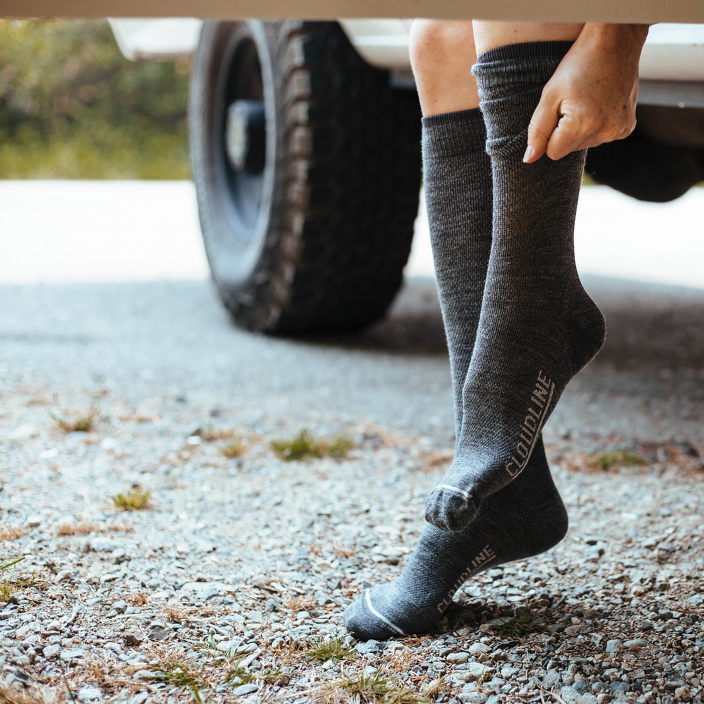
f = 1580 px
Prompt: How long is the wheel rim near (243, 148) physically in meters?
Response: Maybe 0.48 m.

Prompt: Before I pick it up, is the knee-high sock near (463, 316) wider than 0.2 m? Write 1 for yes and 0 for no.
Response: 0

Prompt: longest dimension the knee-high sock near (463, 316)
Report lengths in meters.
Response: About 0.51 m.

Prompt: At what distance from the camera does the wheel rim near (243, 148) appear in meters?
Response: Around 2.86 m.

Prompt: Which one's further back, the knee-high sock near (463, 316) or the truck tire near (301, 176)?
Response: That's the truck tire.

